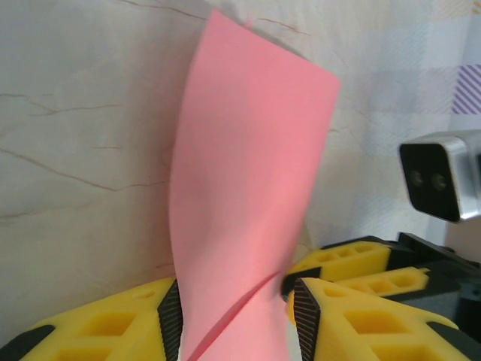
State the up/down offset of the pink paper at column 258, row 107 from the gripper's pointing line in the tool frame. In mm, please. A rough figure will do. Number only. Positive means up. +48
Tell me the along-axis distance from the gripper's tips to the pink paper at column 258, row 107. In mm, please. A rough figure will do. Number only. 49
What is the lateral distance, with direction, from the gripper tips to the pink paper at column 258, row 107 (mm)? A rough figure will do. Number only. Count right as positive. +8
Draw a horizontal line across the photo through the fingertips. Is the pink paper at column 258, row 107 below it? no
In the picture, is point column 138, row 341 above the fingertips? no
